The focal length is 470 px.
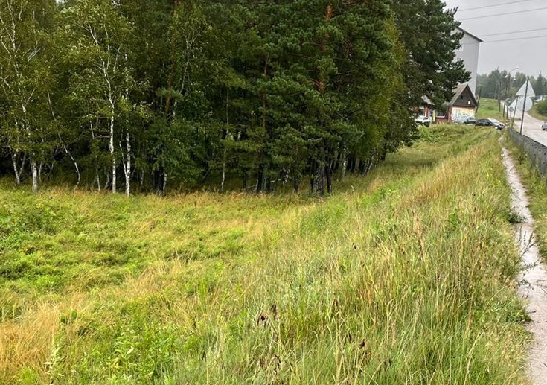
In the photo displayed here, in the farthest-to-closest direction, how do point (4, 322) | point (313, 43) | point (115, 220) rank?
point (313, 43), point (115, 220), point (4, 322)

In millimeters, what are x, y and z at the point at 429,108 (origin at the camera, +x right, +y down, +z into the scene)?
(12580, -6776, 36420)

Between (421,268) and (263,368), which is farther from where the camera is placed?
(421,268)

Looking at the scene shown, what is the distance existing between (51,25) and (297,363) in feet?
103

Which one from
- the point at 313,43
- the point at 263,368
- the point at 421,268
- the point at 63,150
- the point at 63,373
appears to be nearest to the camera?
the point at 263,368

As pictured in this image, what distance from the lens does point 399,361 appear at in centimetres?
289

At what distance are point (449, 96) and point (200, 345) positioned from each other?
114ft

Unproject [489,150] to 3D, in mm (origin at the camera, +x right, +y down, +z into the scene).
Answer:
(10874, -2097, 22567)

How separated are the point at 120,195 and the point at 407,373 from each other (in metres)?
21.3

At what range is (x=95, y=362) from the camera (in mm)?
5512

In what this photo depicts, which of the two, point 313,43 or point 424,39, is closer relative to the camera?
point 313,43

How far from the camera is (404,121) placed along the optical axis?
103 ft

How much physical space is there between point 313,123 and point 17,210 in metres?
12.7

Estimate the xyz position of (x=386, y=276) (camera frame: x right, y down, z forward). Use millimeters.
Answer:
(1049, 770, 4234)

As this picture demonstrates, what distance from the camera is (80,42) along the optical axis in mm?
21534

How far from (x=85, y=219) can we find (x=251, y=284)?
12604 mm

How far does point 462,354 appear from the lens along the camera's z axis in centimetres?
302

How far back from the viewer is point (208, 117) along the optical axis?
24.8 meters

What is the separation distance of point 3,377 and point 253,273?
3369 millimetres

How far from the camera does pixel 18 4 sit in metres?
24.5

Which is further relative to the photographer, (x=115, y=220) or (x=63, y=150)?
(x=63, y=150)

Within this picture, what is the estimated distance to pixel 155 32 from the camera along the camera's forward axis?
22952 mm

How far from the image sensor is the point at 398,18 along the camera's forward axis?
95.4 ft
